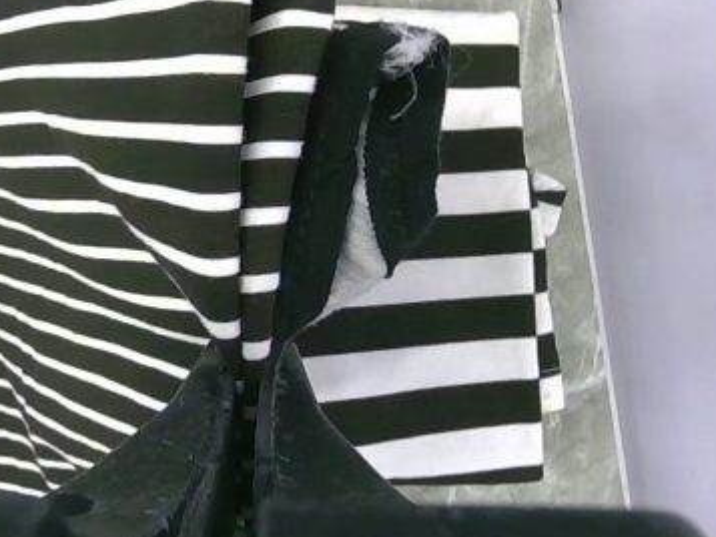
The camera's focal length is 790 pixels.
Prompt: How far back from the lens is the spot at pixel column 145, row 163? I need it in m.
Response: 0.14 m.

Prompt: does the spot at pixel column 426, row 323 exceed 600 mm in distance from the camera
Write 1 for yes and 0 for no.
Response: 0

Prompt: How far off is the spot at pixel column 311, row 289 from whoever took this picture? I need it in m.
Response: 0.14 m.

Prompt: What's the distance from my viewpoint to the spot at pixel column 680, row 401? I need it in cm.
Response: 40 cm.

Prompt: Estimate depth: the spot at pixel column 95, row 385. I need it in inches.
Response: 7 in.

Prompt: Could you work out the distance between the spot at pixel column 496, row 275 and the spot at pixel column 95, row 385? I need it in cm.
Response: 22 cm.

